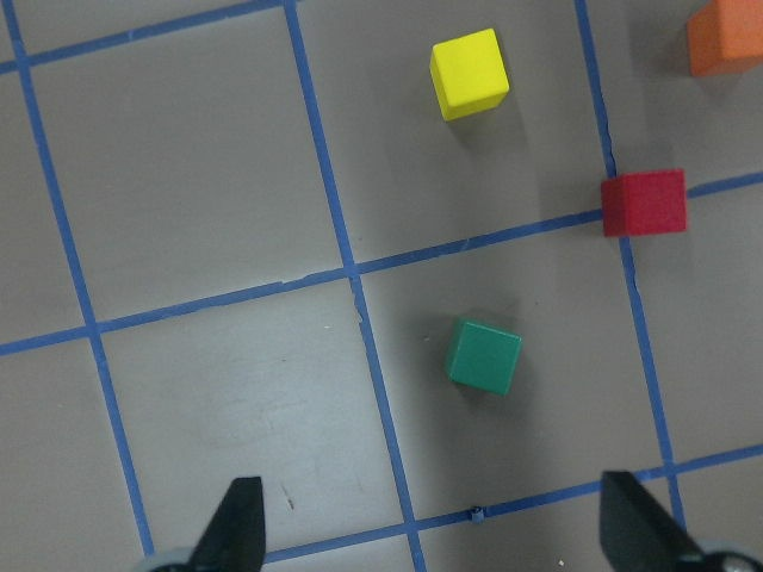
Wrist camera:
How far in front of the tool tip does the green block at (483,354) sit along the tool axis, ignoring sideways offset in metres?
0.279 m

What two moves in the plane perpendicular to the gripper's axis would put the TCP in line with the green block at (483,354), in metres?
Right: 0.064 m, then down: 0.027 m

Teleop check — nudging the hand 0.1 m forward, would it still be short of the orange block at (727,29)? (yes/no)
Yes

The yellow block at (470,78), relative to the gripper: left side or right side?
Right

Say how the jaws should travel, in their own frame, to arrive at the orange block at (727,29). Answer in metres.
Right: 0.251 m, then up: 0.226 m, then forward: 0.294 m

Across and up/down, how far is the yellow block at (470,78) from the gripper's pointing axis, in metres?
Right: 0.052 m, then up: 0.189 m

